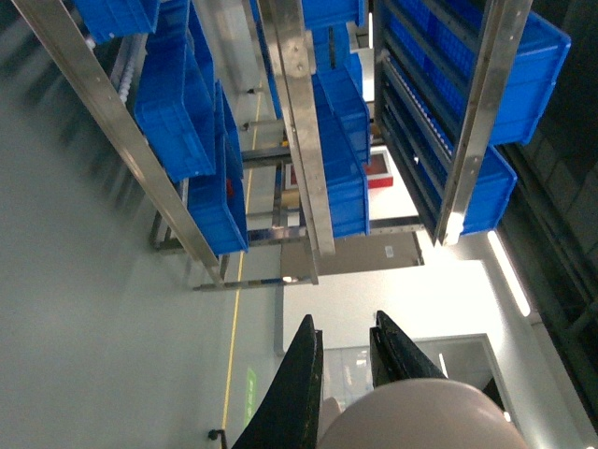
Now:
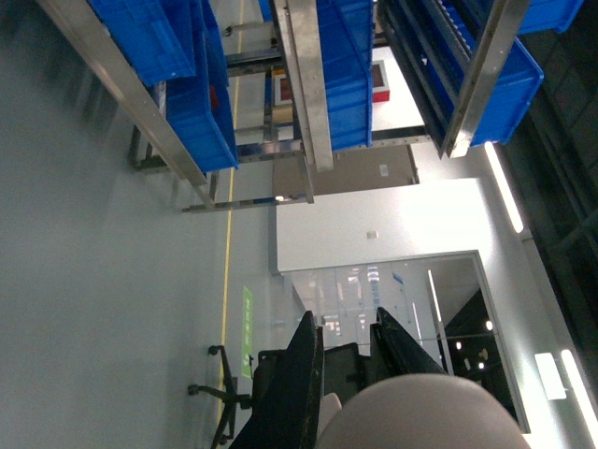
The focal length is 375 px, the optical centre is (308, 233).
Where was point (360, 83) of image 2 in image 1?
[357, 181]
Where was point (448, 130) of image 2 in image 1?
[439, 221]
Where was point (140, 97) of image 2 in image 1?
[167, 191]
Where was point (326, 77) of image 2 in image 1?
[327, 176]
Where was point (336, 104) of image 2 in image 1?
[336, 198]
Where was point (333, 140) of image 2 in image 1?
[334, 229]
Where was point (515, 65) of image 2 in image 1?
[491, 168]
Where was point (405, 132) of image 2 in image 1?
[402, 221]
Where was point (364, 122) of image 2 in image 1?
[362, 213]
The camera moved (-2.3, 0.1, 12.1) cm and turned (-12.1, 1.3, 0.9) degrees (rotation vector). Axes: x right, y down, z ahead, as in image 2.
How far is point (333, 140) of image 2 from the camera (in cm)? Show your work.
Same point in image 1: (334, 229)
Lens distortion: small
With the camera's turn undone = (334, 229) rotated by (12.1, -1.3, -0.9) degrees = (325, 148)
Disparity in x = 325 - 333 = -8 px, too small to triangulate
Depth ≈ 142.9 cm
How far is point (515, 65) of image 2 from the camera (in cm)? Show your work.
Same point in image 1: (491, 168)
Lens distortion: small
With the camera's turn undone = (491, 168) rotated by (12.1, -1.3, -0.9) degrees = (490, 80)
Disparity in x = 490 - 515 = -25 px
Pixels from centre = 490 - 308 = 182 px
Depth = (focal length × move right - pixels from centre × move ahead) / disparity = (375 × (-2.3) - 182 × 12.1) / (-25) = (-862.5 - 2202.2) / (-25) = -3064.7 / (-25) = 122.6 cm
